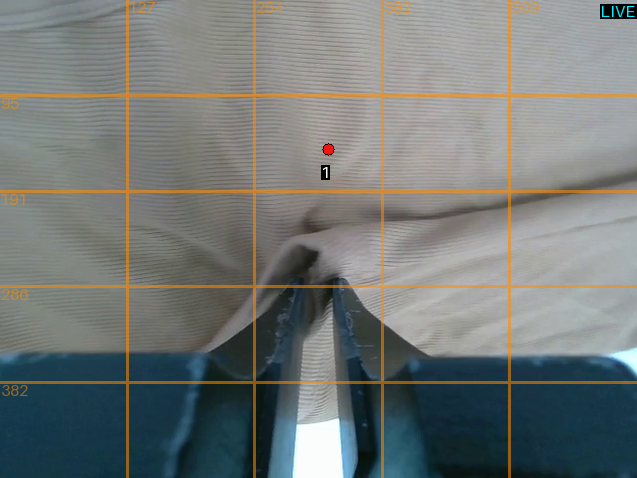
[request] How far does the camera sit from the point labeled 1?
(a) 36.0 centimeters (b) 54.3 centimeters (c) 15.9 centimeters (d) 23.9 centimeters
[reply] (c) 15.9 centimeters
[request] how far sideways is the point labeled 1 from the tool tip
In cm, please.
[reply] right: 0.5 centimeters
